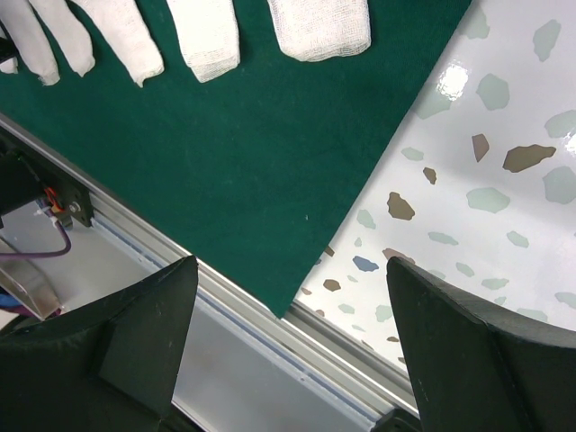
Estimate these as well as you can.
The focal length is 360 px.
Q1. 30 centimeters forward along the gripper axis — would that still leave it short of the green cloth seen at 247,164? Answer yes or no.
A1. No.

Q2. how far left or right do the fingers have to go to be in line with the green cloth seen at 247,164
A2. Left 3.3 centimeters.

